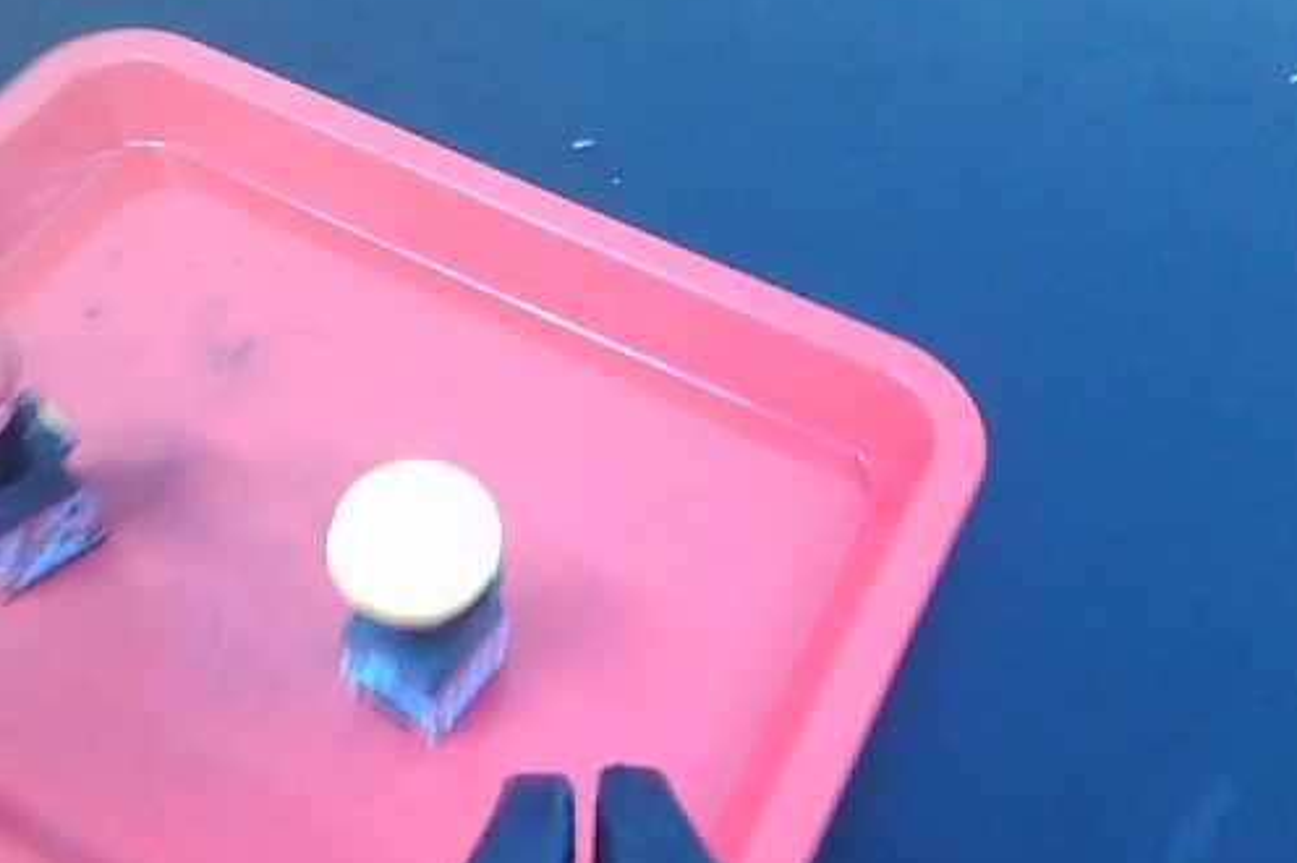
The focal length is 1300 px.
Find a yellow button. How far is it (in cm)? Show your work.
Position in the image: (417, 526)
Opposite edges: (328, 543), (500, 543)
Size in pixels = 500 − 328 = 172 px
Real size ≈ 3.8 cm
Distance = focal length × real size / size in pixels = 1300 × 3.8 / 172 = 28.7 cm
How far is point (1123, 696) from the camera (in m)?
0.367
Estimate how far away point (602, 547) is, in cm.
38.1
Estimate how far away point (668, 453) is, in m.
0.400
